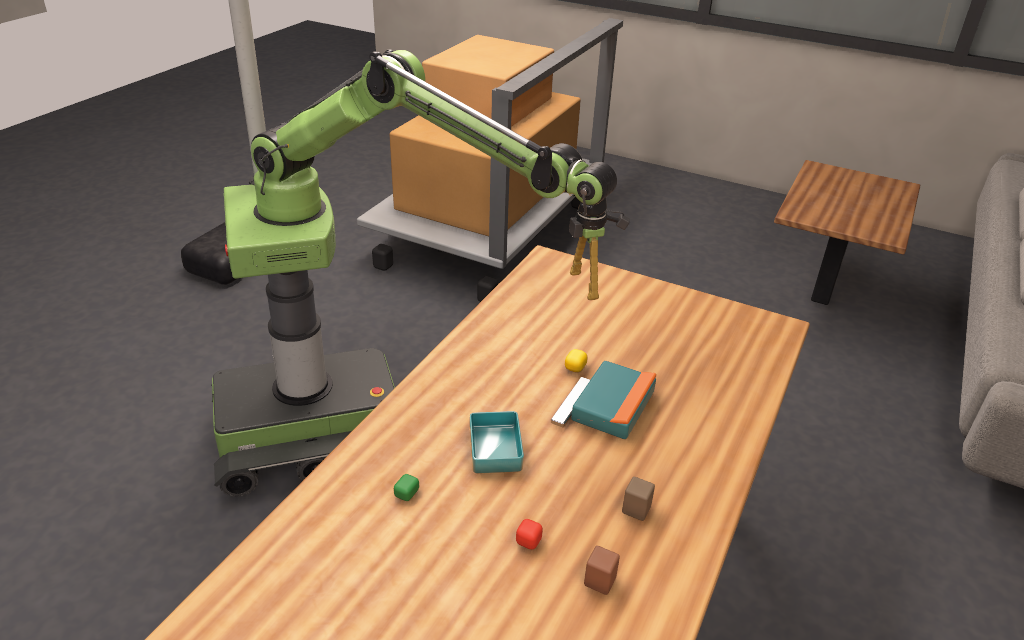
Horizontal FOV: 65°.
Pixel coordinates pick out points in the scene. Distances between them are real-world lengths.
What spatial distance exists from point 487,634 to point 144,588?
1.383 metres

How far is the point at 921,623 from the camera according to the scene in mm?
2322

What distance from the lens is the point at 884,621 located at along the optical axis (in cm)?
232.3

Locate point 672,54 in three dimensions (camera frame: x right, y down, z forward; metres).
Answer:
(0.891, -1.473, 4.465)

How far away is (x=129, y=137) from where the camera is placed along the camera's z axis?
4.911 metres

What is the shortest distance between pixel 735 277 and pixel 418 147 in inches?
63.15

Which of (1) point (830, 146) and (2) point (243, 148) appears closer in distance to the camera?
(1) point (830, 146)

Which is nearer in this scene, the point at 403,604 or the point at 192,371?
the point at 403,604

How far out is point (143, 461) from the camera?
8.976 feet

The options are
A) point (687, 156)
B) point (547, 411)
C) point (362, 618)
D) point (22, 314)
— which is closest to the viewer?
point (362, 618)

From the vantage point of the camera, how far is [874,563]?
249.0 cm

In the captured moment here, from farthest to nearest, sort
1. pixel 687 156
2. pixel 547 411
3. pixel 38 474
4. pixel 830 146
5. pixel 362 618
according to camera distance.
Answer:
pixel 687 156
pixel 830 146
pixel 38 474
pixel 547 411
pixel 362 618

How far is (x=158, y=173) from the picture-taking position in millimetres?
4524

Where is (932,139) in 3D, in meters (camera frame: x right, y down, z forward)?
(2.130, -0.914, 4.076)

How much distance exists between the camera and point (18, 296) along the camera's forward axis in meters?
3.503

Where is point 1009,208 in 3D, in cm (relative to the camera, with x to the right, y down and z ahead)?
(213.2, -47.8, 344.8)

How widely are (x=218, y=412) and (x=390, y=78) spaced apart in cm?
131.5

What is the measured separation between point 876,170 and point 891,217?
1.139 metres

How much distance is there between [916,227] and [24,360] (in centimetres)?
428.0

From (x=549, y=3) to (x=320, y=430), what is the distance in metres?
3.087

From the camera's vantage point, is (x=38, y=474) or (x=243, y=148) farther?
(x=243, y=148)

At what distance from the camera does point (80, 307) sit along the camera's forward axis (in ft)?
11.324

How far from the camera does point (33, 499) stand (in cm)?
258.5
